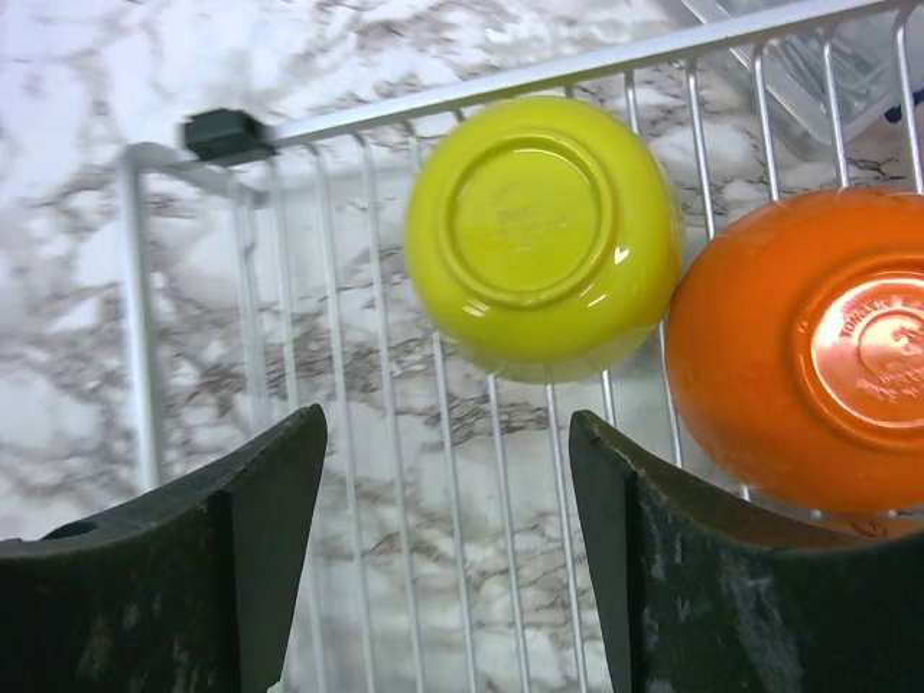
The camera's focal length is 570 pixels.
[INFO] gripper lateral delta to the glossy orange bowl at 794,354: Right 10.1 cm.
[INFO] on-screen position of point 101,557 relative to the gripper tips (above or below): Below.
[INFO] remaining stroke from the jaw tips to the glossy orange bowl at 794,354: 2.2 cm.
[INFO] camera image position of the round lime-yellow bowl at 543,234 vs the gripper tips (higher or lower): Higher.
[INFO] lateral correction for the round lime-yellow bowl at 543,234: Right.
